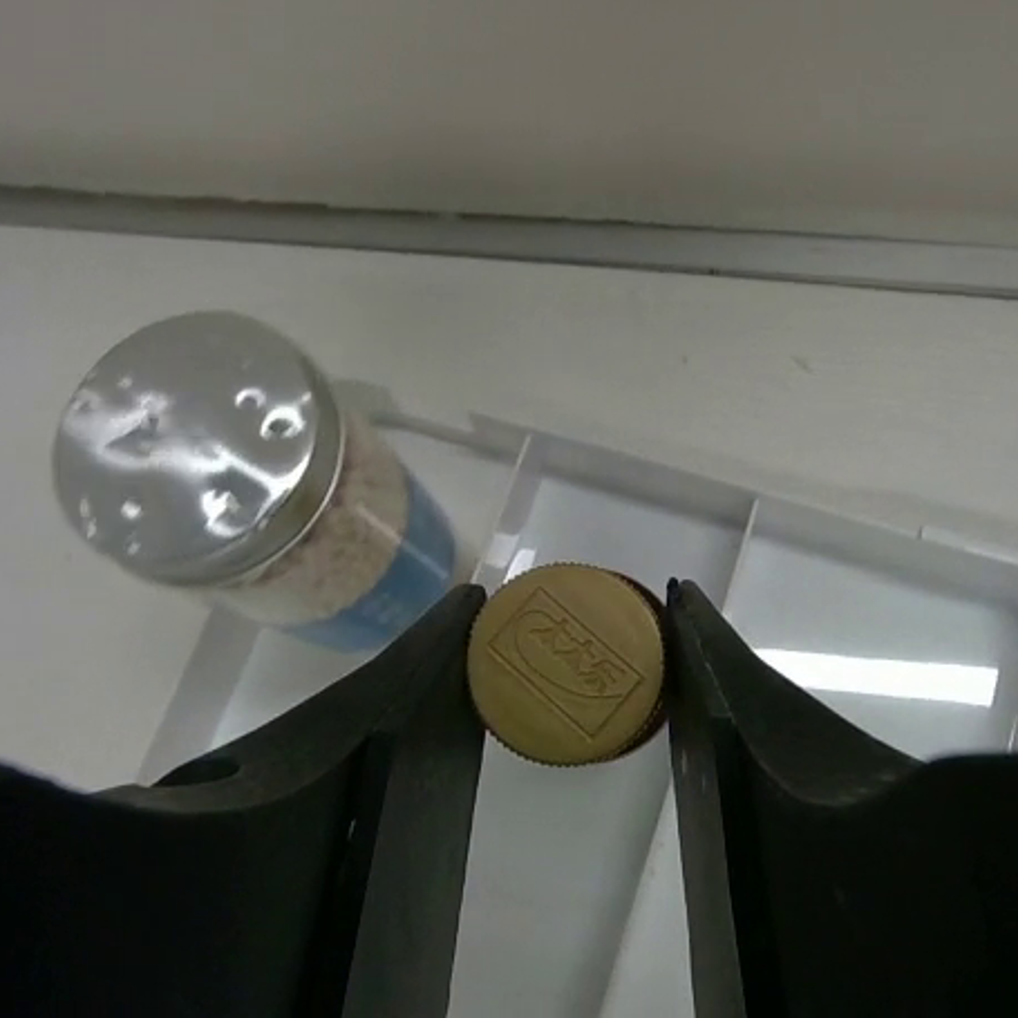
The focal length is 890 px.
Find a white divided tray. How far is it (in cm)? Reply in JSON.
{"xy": [873, 616], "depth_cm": 30.4}
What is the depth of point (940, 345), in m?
0.339
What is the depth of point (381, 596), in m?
0.237
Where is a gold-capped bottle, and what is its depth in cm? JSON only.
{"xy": [571, 672], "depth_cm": 12.1}
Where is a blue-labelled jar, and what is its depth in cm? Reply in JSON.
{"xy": [372, 569], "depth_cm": 22.4}
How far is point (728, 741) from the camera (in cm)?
8.2
